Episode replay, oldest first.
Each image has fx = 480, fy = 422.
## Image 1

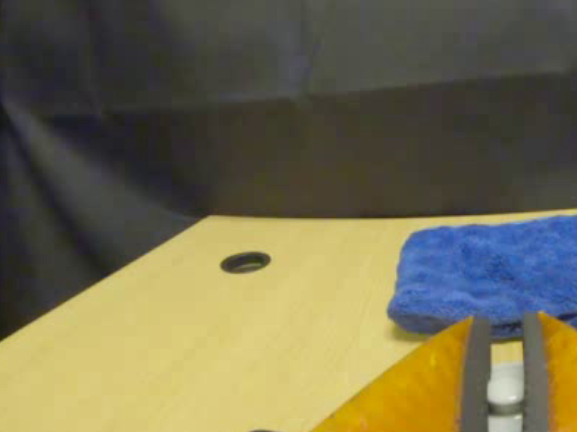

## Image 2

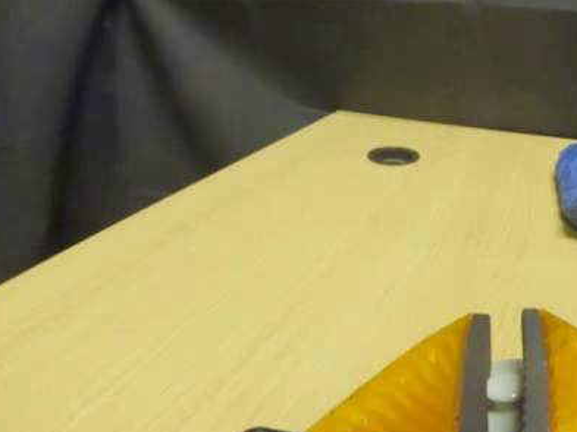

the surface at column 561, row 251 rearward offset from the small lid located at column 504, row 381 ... 20.8 cm
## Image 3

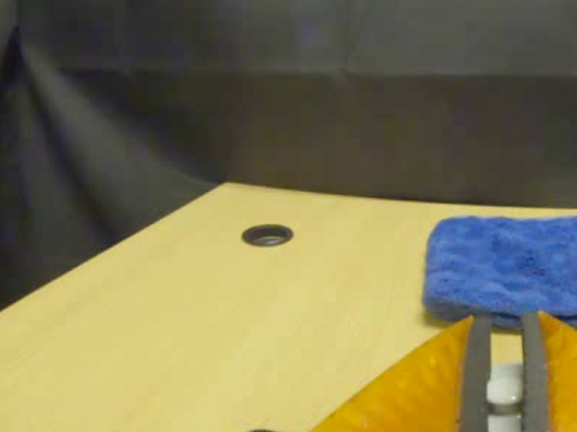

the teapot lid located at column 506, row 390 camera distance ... 9.8 cm
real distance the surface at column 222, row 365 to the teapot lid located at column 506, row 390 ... 26.9 cm
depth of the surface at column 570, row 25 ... 42.7 cm
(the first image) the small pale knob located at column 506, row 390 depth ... 10.0 cm
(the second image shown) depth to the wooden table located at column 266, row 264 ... 34.1 cm
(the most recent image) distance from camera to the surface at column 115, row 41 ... 62.6 cm
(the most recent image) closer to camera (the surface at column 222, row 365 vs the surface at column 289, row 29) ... the surface at column 222, row 365
